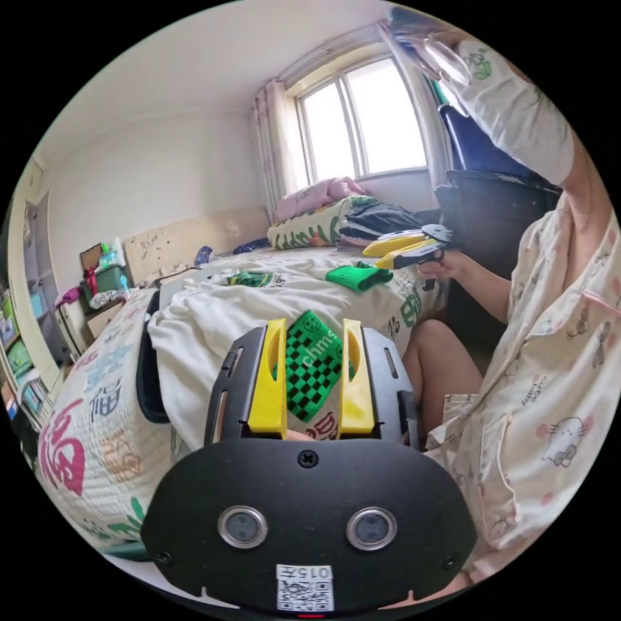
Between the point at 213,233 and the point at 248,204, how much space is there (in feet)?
2.680

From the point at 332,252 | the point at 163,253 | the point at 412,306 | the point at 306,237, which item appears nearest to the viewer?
the point at 412,306

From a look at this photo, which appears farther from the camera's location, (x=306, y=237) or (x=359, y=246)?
(x=306, y=237)

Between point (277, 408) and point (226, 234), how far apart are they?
3.167 metres

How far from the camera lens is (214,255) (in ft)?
7.797

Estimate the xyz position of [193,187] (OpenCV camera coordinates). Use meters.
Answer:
(-1.824, -1.959, 1.969)

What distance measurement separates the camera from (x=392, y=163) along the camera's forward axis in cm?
150.0

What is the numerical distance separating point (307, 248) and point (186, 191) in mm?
2315

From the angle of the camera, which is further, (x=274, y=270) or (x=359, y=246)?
(x=359, y=246)

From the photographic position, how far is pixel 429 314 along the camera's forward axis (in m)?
0.683

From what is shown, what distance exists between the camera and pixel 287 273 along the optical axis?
0.574m

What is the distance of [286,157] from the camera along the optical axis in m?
1.905

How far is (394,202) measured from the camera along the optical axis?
4.584ft

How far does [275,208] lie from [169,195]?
5.482 ft

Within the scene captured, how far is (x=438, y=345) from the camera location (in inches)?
20.99

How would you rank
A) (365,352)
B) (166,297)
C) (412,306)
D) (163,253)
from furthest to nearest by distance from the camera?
(163,253) → (166,297) → (412,306) → (365,352)

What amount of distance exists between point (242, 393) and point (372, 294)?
0.365 m

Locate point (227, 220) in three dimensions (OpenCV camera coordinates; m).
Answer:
(-1.407, -1.573, 2.512)

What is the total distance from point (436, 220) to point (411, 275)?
0.386m

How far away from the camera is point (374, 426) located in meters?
0.061

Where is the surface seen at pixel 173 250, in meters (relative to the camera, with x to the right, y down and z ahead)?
(-2.010, -0.961, 2.036)

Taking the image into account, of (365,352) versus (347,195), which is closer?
(365,352)

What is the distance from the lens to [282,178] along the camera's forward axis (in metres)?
2.068
